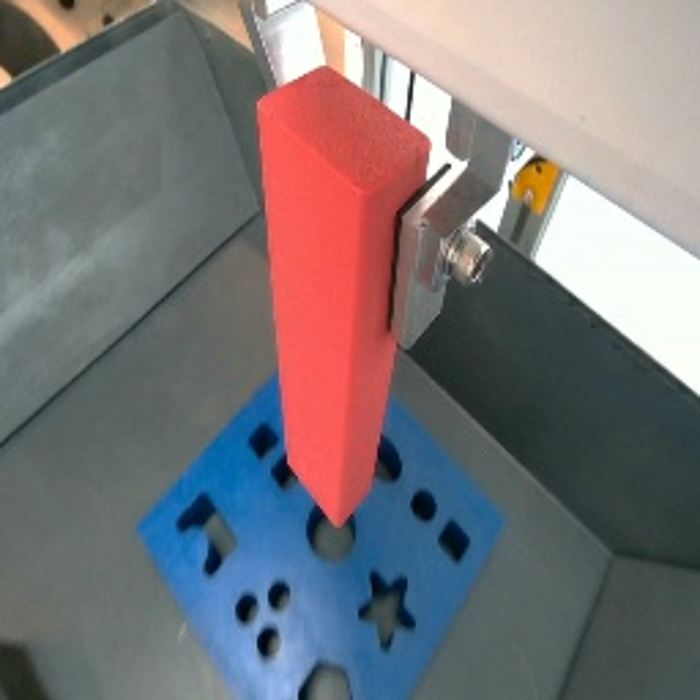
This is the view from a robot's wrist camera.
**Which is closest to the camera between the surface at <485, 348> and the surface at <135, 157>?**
surface at <485, 348>

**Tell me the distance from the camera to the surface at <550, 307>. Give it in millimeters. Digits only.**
369

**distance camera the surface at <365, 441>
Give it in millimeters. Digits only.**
188

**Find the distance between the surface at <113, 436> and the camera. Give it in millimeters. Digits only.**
453

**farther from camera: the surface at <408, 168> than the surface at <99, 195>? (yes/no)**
No

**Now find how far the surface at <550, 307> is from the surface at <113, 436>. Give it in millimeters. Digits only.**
445

